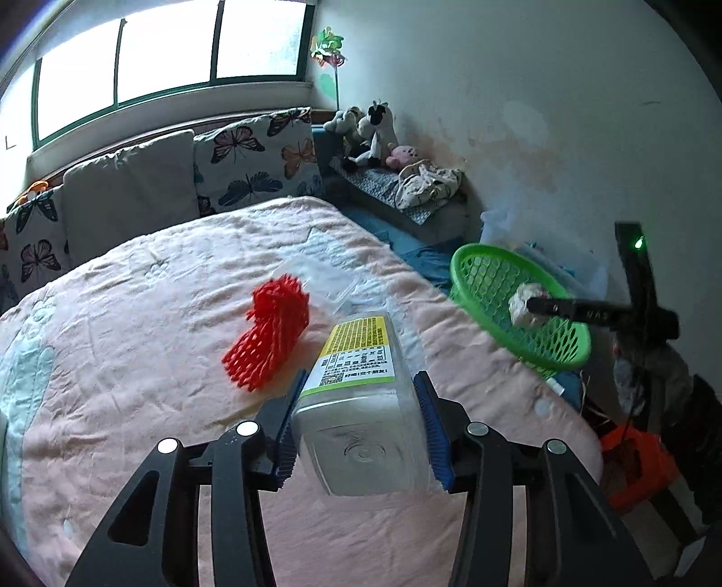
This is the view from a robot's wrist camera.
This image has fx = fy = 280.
1. Camera distance of the pink bed cover at (135, 316)? No need to be exact.
10 in
2. Out of the wrapper at (523, 304) and the basket at (473, 257), which one is the farther away?
the basket
3. Between pixel (164, 283) and pixel (467, 486), what's closest to the camera?
pixel (467, 486)
4. Please compare pixel (337, 183) and pixel (559, 493) and say which is nearer to the camera.
pixel (559, 493)
